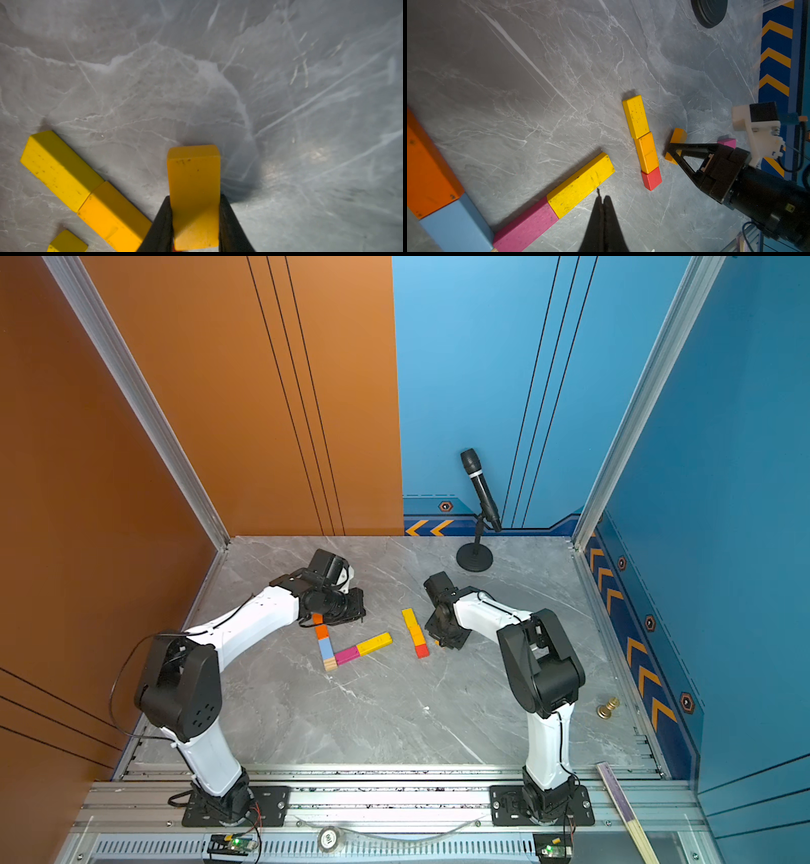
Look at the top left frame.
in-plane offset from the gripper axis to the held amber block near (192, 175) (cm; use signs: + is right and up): (-0.3, 3.0)
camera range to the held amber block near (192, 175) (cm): 7.7
